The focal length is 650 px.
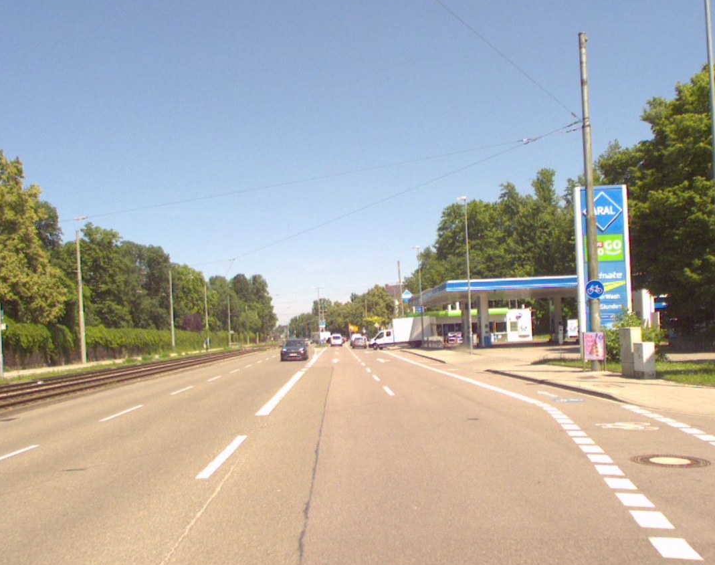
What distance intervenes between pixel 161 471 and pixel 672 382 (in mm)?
13691

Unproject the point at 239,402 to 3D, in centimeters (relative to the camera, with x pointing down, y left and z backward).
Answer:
(289, 288, -1539)

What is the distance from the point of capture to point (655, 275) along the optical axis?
36.9m

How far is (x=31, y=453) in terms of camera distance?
8722 millimetres

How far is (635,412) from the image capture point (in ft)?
40.7

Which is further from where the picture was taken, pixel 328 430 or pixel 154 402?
pixel 154 402

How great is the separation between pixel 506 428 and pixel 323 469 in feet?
13.6

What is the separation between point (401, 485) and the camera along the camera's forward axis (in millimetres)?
6262

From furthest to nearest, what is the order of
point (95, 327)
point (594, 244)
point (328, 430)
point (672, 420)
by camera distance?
point (95, 327) > point (594, 244) > point (672, 420) > point (328, 430)

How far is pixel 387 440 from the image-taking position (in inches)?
360

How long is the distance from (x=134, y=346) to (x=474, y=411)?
59.1 metres

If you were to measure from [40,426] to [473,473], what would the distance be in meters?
8.97

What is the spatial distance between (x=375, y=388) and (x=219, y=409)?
5778 millimetres

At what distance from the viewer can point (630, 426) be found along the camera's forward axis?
10050 mm

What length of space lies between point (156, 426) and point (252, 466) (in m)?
4.80

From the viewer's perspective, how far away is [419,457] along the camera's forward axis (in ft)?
25.6

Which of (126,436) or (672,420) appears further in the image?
(672,420)

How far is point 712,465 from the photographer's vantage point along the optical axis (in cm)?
723

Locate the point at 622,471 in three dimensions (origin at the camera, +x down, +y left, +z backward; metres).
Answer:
(2.02, -2.82, -6.94)

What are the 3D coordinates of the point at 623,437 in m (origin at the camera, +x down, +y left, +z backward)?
(2.14, -3.65, -9.01)

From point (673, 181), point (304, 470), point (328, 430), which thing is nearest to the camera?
point (304, 470)

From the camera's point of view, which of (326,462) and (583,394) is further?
(583,394)

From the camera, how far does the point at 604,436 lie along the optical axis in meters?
9.39
